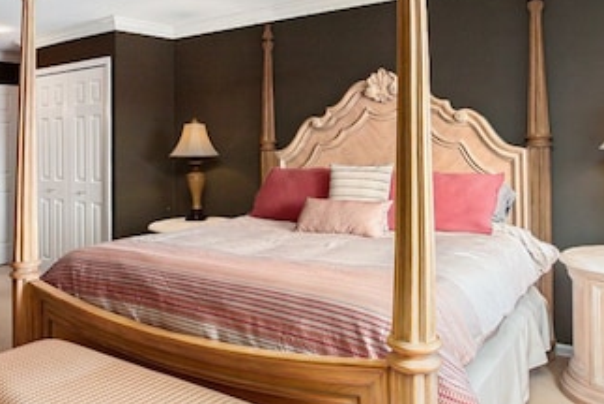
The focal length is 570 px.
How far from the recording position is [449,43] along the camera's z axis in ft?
12.4

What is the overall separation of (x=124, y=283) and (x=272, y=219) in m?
1.61

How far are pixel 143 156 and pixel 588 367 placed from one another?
3654mm

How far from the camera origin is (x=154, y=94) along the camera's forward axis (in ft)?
16.6

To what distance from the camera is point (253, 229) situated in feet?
11.3

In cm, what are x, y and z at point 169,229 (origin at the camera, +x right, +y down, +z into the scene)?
(-101, 19, 430)

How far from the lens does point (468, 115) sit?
144 inches

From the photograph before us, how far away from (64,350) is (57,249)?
11.5 ft

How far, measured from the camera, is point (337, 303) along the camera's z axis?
1.90 metres

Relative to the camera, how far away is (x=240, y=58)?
477cm

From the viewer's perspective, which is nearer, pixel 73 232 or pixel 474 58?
pixel 474 58

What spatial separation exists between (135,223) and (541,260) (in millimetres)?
3230

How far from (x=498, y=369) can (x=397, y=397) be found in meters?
0.95

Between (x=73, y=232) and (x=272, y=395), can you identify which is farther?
(x=73, y=232)

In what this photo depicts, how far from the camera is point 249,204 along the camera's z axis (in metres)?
4.81

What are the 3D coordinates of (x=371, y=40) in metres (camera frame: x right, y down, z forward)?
(0.49, -1.18, 4.10)

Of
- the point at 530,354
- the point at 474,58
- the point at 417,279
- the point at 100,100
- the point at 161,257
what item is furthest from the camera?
the point at 100,100

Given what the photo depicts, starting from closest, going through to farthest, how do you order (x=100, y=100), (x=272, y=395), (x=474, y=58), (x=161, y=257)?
(x=272, y=395) < (x=161, y=257) < (x=474, y=58) < (x=100, y=100)

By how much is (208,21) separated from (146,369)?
356 centimetres

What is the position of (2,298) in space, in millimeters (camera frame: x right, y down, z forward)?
(-2613, 828, 4902)

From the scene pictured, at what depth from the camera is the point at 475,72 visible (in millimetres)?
3732

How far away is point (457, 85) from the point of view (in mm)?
3793

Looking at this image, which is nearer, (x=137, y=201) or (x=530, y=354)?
(x=530, y=354)
